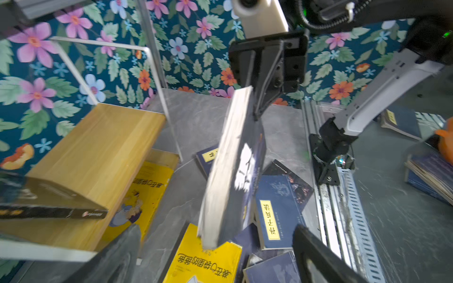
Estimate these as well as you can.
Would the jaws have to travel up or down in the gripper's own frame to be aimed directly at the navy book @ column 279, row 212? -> down
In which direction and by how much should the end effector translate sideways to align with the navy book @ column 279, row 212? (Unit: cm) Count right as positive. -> 17.0
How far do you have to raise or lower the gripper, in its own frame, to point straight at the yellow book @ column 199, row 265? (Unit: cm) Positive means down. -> 31.8
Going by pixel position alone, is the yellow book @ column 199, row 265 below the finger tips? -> yes
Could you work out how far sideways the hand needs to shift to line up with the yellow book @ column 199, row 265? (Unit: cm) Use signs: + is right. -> -4.0
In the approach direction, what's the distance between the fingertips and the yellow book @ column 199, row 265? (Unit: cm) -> 15.0
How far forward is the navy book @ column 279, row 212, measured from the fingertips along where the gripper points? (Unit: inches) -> 9.4
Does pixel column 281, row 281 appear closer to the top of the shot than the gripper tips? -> no
